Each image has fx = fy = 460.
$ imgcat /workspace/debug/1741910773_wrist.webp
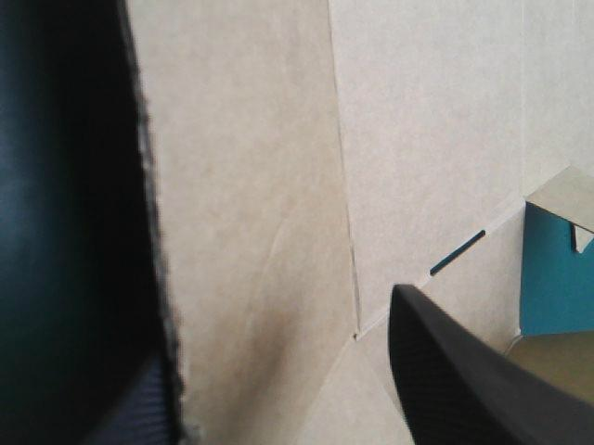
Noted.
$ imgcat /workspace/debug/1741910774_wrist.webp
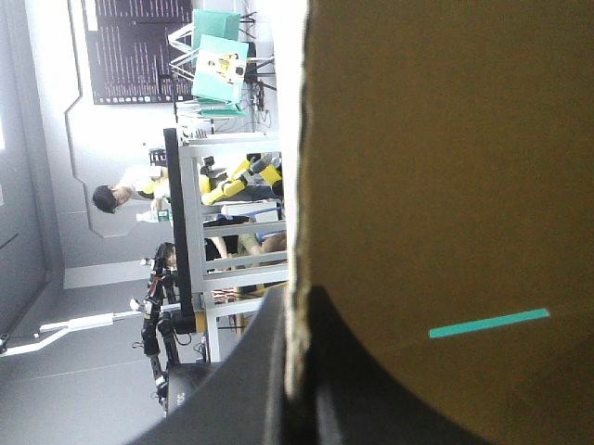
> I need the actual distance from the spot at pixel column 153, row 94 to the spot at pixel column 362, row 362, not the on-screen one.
5.870 metres
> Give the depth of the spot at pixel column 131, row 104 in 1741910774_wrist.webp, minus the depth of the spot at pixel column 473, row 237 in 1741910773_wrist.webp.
5.284 metres
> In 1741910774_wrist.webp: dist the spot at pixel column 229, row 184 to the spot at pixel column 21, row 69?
3.402 metres
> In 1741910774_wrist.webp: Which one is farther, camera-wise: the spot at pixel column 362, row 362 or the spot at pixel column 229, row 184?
the spot at pixel column 229, row 184
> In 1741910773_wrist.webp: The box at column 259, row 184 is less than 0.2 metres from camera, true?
yep
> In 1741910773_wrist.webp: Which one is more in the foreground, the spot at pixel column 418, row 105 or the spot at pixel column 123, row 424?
the spot at pixel column 123, row 424
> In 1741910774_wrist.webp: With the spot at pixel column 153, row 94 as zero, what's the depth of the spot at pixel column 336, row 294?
-5.387 metres
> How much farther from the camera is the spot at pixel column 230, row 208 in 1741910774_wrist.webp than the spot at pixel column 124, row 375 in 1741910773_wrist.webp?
3.479 metres
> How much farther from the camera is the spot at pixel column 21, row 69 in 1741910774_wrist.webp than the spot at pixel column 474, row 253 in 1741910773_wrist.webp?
4.943 metres
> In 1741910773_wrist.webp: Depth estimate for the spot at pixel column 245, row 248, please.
0.104 metres
